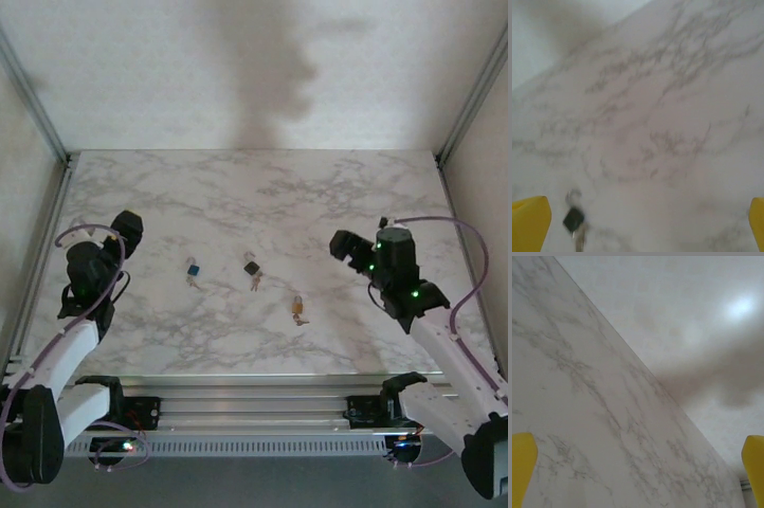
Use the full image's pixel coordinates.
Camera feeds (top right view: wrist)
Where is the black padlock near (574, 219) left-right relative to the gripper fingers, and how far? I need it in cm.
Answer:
11.9 cm to the left or so.
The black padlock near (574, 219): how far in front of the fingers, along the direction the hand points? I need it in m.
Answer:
Estimated 0.162 m.
